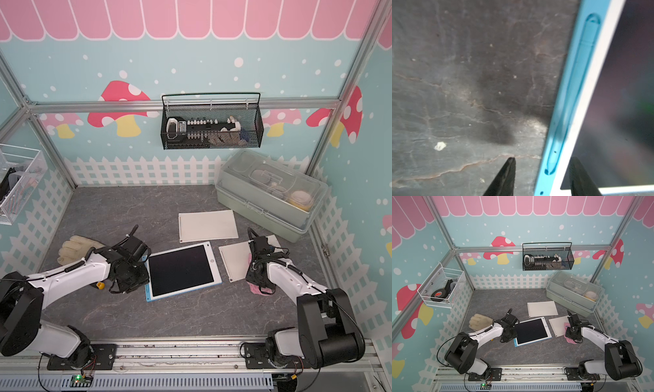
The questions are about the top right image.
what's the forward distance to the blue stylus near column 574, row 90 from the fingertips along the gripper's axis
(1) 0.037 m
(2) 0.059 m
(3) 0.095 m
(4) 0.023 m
(4) 0.023 m
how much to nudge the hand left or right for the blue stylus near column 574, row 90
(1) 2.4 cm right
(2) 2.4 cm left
(1) 2.4 cm right
